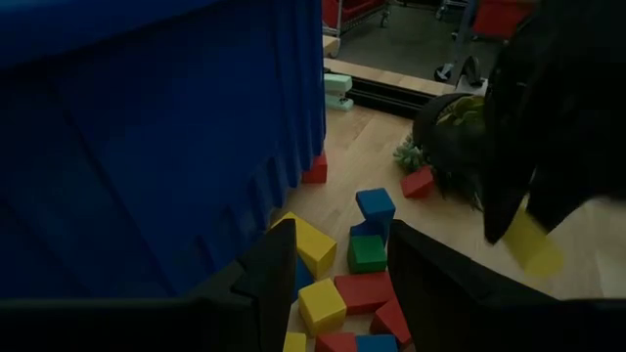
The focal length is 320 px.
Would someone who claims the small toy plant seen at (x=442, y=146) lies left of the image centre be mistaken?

yes

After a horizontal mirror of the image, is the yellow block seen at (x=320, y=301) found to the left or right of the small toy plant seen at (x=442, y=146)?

right

